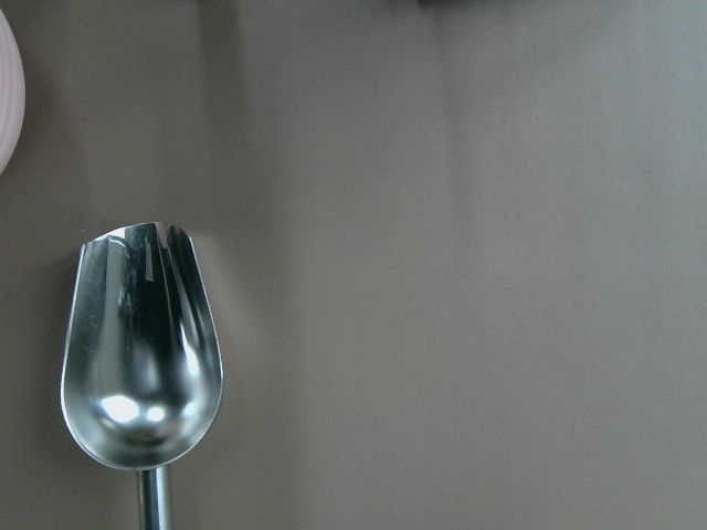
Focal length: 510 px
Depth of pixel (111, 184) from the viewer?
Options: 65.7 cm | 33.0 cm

33.0 cm

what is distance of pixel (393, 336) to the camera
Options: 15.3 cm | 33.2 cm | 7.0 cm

33.2 cm

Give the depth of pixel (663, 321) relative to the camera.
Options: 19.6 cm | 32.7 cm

32.7 cm

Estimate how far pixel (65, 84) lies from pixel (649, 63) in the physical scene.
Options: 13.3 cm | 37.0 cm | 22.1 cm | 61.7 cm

37.0 cm

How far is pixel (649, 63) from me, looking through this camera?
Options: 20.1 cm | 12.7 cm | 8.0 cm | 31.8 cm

31.8 cm

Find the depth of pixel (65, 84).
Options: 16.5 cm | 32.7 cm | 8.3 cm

32.7 cm

